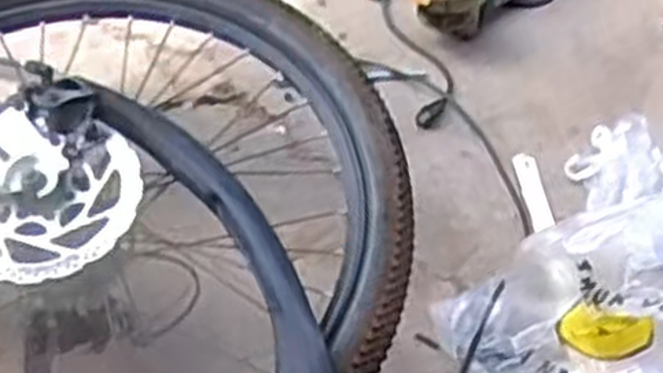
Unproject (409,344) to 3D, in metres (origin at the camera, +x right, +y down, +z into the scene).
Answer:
(0.074, 0.150, 0.989)

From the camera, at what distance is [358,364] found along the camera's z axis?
79.4 centimetres

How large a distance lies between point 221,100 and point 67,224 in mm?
503

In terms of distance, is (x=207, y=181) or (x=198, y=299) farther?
(x=198, y=299)

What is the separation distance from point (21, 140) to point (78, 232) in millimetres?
94

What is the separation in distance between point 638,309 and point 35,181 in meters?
0.520

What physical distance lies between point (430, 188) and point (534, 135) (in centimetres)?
17.8

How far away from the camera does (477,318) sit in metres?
0.996

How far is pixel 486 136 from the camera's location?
49.14 inches

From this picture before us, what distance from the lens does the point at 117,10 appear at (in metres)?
1.033

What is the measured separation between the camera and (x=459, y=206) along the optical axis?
45.20 inches

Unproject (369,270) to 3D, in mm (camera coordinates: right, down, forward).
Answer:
(30, 66, 830)

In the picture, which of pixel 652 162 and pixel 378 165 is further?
pixel 652 162

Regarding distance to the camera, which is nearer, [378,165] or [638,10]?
[378,165]

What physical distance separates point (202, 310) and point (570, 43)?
27.27 inches

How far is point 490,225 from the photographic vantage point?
112.7cm

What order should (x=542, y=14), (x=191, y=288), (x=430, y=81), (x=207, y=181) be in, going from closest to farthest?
(x=207, y=181), (x=191, y=288), (x=430, y=81), (x=542, y=14)

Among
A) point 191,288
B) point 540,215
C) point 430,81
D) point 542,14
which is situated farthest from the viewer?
point 542,14

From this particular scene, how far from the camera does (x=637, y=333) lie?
918 millimetres

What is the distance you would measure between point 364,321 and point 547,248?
27.6cm

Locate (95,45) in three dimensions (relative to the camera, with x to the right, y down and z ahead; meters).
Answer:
(-0.290, -0.172, 1.358)

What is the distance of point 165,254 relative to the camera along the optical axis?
37.79 inches

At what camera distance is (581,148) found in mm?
1221
